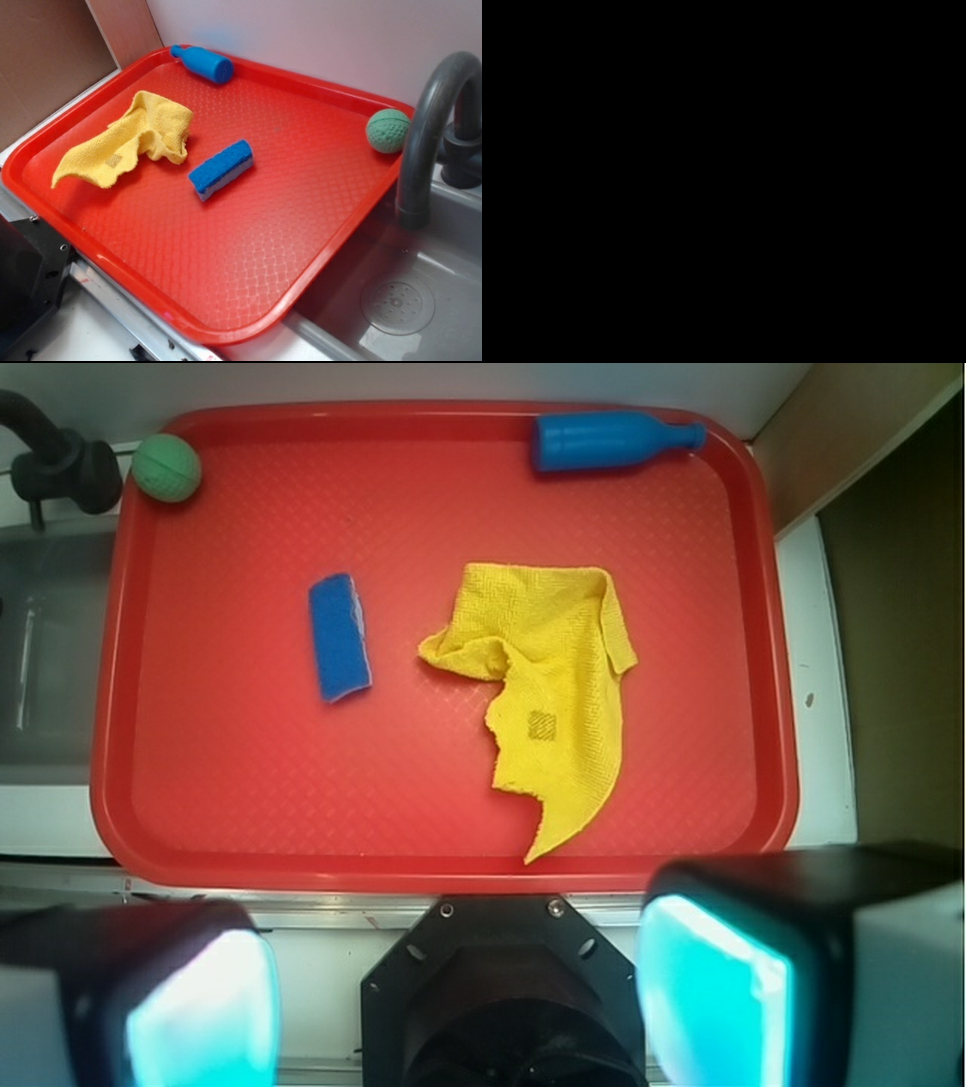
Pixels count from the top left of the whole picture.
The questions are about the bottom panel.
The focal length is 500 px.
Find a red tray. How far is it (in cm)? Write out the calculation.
Pixel: (454, 839)
Edge pixels: (103, 647), (783, 647)
Span in pixels = 783 - 103 = 680 px
Actual span ≈ 40.4 cm
Distance = focal length * actual span / span in pixels = 500 * 40.4 / 680 = 29.7 cm
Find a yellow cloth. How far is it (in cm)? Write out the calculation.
Pixel: (552, 686)
Edge pixels: (488, 564), (608, 798)
Span in pixels = sqrt((608 - 488)^2 + (798 - 564)^2) = 263 px
Actual span ≈ 13.7 cm
Distance = focal length * actual span / span in pixels = 500 * 13.7 / 263 = 26.0 cm
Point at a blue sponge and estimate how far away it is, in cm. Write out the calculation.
Pixel: (340, 640)
Edge pixels: (329, 576), (346, 696)
Span in pixels = sqrt((346 - 329)^2 + (696 - 576)^2) = 121 px
Actual span ≈ 7.1 cm
Distance = focal length * actual span / span in pixels = 500 * 7.1 / 121 = 29.3 cm
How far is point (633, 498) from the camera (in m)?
0.309
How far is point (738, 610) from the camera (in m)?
0.302
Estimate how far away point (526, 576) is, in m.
0.259
